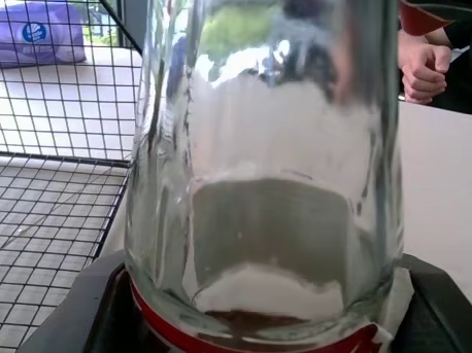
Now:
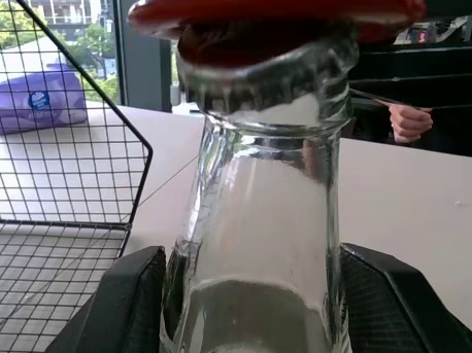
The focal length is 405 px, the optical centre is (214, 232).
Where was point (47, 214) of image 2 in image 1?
[43, 147]
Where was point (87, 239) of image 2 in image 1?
[86, 174]
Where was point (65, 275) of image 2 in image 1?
[63, 209]
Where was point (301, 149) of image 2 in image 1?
moved
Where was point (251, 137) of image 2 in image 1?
out of view
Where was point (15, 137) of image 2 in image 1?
[9, 71]
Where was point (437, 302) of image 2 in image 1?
on the gripper
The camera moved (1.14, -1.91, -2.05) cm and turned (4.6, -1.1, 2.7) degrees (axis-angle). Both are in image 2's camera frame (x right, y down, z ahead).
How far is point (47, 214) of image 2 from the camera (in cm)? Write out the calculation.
In image 1: (43, 147)
Lens distortion: small
With the camera's turn undone = (43, 147) rotated by (-4.6, 1.1, -2.7) degrees = (51, 189)
Parallax in y = 189 − 214 = -25 px
Pixels from centre = 189 − 232 = -43 px
Depth = (focal length × move down − pixels from centre × move ahead) ÷ parallax = (405 × (-1.91) − (-43) × (-2.05)) ÷ (-25) = (-773.55 − 88.15) ÷ (-25) = -861.7 ÷ (-25) = 34.5 cm
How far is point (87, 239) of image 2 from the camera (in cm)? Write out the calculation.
In image 1: (86, 174)
Lens distortion: small
With the camera's turn undone = (86, 174) rotated by (-4.6, 1.1, -2.7) degrees = (94, 213)
Parallax in y = 213 − 239 = -26 px
Pixels from centre = 213 − 232 = -19 px
Depth = (focal length × move down − pixels from centre × move ahead) ÷ parallax = (405 × (-1.91) − (-19) × (-2.05)) ÷ (-26) = (-773.55 − 38.95) ÷ (-26) = -812.5 ÷ (-26) = 31.2 cm
